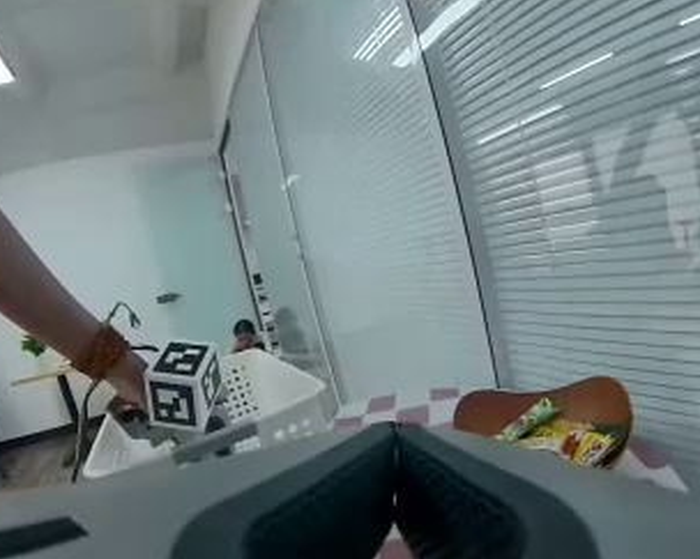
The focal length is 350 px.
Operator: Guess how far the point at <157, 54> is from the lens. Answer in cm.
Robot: 299.1 centimeters
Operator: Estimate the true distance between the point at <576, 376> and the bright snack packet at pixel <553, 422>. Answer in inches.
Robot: 6.1 inches
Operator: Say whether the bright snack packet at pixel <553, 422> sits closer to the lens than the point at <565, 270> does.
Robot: Yes
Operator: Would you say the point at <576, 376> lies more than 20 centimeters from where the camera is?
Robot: Yes
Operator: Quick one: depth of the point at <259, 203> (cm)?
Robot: 226.5 centimeters
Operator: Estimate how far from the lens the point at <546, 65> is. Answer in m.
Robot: 0.444 meters
